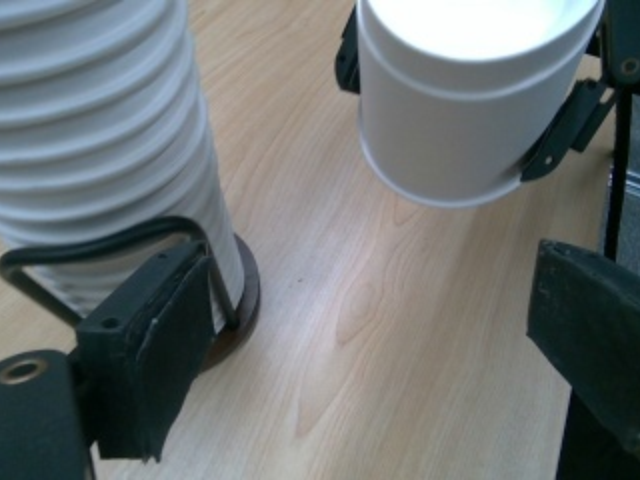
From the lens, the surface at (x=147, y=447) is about 6.8cm away.
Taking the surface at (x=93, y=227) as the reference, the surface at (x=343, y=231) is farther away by 16.4cm.
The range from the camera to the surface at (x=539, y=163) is 14.4cm.
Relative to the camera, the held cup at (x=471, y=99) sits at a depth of 10.9cm.
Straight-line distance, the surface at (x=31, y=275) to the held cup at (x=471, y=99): 16.8cm.
